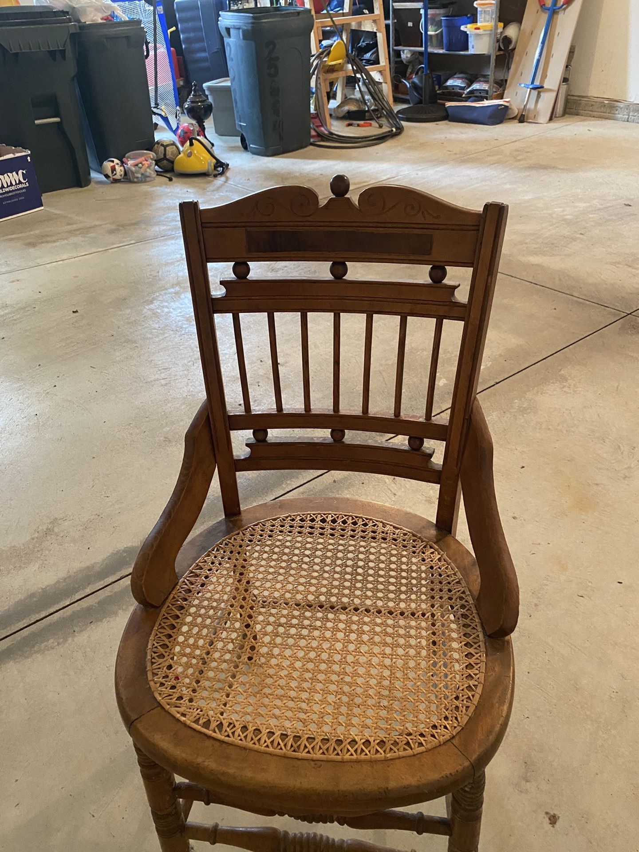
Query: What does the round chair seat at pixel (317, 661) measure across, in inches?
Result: Close to 17.5 in.
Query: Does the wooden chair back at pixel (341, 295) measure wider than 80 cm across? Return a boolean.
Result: False
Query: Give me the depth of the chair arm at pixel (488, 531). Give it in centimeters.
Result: Close to 101.3 cm.
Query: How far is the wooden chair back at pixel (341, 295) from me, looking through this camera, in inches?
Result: 42.5 in or so.
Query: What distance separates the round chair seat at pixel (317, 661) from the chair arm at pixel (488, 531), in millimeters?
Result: My estimate is 243 mm.
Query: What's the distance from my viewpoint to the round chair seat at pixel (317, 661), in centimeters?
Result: Maybe 102.2 cm.
